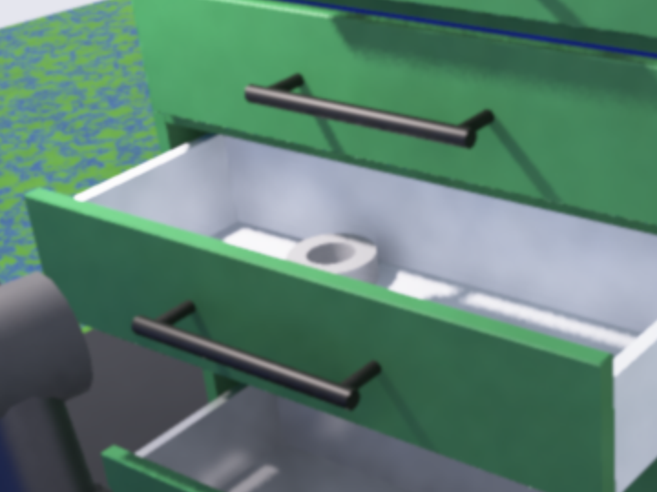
Operator: Is the gap between the camera and the surface at column 586, row 420 smaller than 20in? (yes/no)
Robot: No
Operator: 24in — is the surface at column 181, row 461 closer than that to the camera? (yes/no)
Robot: No
Operator: Tell me if the surface at column 26, row 440 is nearer to the camera than 50in. (yes/no)
Robot: Yes
Operator: is the surface at column 216, row 92 further away than 70in from cam
(yes/no)
Robot: No
Operator: Checking: how far is the surface at column 402, row 119 from the surface at column 181, row 461? Answer in a sentence.
Robot: A straight line from the surface at column 402, row 119 to the surface at column 181, row 461 would be 14.5in long.
Operator: At what distance from the camera does the surface at column 424, row 440 appear? Answer in a sentence.
Robot: In camera coordinates, the surface at column 424, row 440 has a depth of 27.1in.
Operator: Say the depth of the surface at column 402, row 119. Answer in a sentence.
Robot: In camera coordinates, the surface at column 402, row 119 has a depth of 28.2in.
